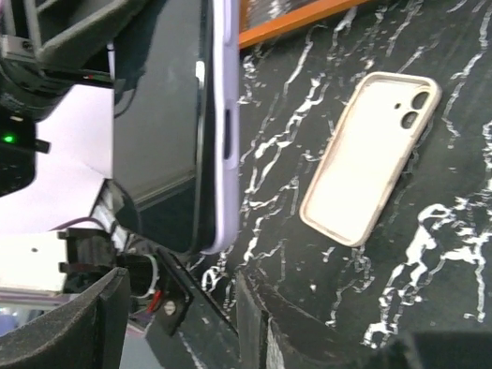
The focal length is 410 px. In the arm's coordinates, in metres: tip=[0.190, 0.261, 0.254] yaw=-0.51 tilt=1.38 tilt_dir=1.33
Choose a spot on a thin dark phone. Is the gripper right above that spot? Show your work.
Thin dark phone: at (164, 108)
Spot straight below the gripper: (457, 325)
Gap right in the picture ≈ 0.000 m
Gap up in the picture ≈ 0.071 m
Picture right, in the arm's axes = (cos(yaw), sin(yaw)) = (cos(-0.51), sin(-0.51)) = (0.873, -0.488)
Picture up, in the arm's axes = (-sin(yaw), cos(yaw)) = (0.488, 0.873)
Move = gap right · picture right + gap up · picture up = 0.000 · (0.873, -0.488) + 0.071 · (0.488, 0.873) = (0.035, 0.062) m
Target = tip + move = (0.190, 0.261) + (0.035, 0.062) = (0.225, 0.323) m
Distance to move = √(0.035² + 0.062²) = 0.071 m
Lined up (within 0.02 m)? 0.071 ≥ 0.02, so no
